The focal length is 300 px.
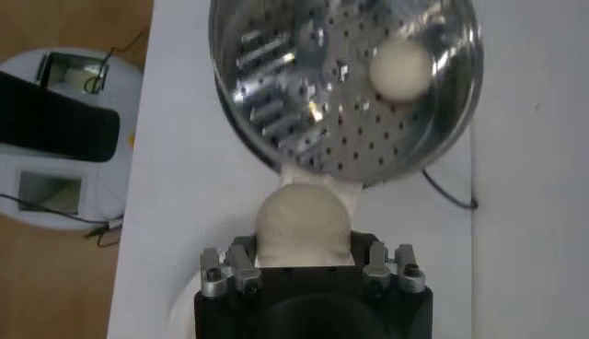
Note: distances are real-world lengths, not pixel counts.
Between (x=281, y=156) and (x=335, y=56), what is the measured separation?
0.148 metres

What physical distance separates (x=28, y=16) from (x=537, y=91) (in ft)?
5.584

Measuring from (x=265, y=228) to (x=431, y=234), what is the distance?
16.31 inches

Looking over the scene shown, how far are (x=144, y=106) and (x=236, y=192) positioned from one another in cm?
20.4

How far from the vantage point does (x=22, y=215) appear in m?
0.907

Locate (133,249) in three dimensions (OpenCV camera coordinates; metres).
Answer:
(-0.248, 0.113, 0.459)

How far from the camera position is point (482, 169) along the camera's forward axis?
55.8 cm

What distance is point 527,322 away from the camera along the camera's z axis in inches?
20.44

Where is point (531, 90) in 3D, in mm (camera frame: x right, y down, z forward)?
(466, -167, 594)

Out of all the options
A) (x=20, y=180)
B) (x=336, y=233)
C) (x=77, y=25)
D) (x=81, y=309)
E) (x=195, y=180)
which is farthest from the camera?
(x=77, y=25)

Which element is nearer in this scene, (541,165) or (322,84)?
(322,84)

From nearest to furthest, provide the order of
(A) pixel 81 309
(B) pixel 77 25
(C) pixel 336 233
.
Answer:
1. (C) pixel 336 233
2. (A) pixel 81 309
3. (B) pixel 77 25

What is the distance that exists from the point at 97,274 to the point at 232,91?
3.581ft

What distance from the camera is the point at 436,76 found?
37.5 cm

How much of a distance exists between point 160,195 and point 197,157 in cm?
8.3

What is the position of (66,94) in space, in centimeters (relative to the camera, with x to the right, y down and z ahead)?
(-78.6, -27.5, 102.5)

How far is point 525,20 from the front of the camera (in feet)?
2.007

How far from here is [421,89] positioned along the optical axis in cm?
36.6

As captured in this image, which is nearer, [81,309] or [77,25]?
[81,309]

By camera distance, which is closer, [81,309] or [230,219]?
[230,219]

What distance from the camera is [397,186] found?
0.538 meters

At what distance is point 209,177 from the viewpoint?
491 millimetres

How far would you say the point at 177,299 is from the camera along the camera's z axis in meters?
0.458
